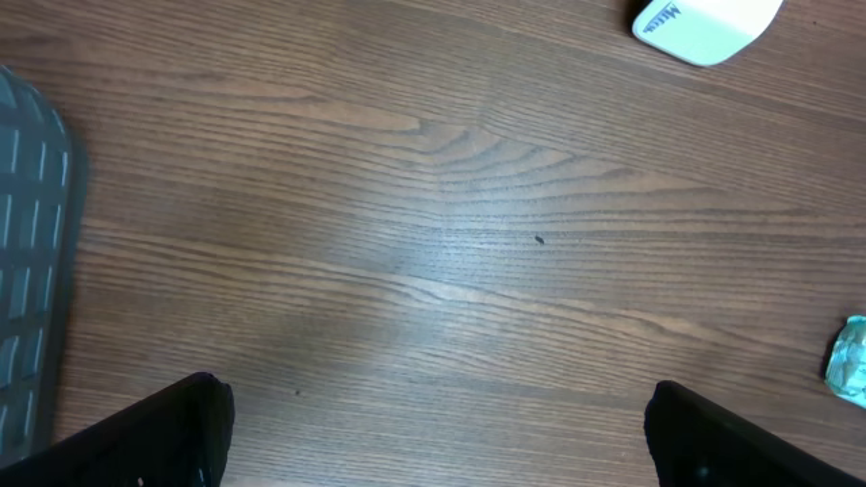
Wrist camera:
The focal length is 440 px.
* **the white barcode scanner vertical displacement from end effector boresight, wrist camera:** up 7 cm
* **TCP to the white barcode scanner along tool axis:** 31 cm
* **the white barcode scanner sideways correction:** right 21 cm
